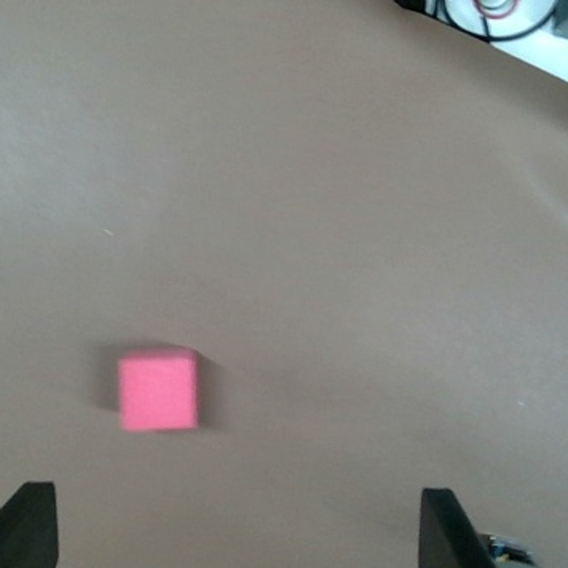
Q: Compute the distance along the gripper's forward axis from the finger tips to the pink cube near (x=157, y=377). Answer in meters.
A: I'd say 0.352 meters.
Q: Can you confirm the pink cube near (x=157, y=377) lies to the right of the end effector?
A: No.
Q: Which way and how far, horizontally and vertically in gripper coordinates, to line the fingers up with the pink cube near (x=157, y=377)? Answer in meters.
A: Move the gripper 0.091 meters left and 0.044 meters down.
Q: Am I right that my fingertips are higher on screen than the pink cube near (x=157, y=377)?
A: No.
